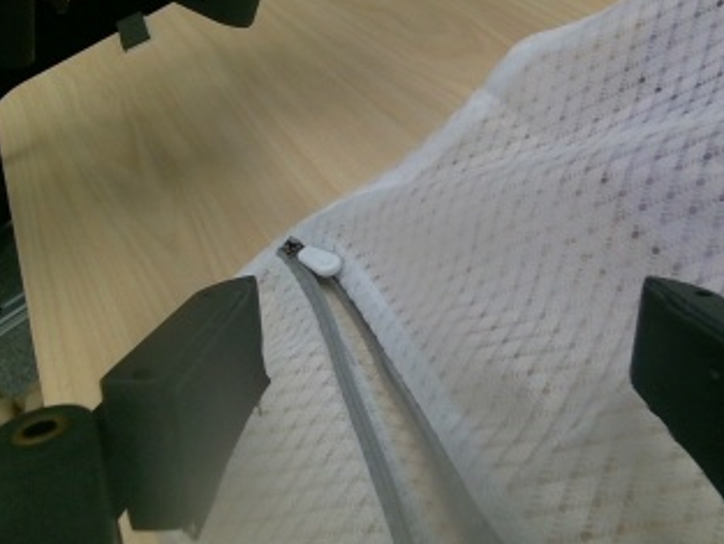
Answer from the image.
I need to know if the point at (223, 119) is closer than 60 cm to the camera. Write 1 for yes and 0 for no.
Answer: 1
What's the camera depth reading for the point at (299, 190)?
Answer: 23.6 cm
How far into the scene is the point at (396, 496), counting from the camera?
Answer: 14.7 cm
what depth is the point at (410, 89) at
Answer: 25.4 cm
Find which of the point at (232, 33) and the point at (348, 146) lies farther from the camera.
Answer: the point at (232, 33)
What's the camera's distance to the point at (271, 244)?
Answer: 22.2 cm
